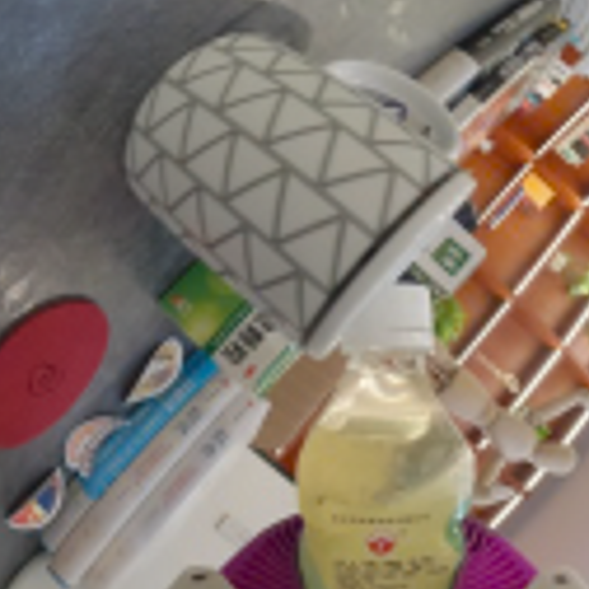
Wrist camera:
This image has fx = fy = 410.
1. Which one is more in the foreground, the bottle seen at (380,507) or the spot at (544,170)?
For the bottle seen at (380,507) versus the spot at (544,170), closer to the camera is the bottle seen at (380,507).
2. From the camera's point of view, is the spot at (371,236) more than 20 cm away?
no
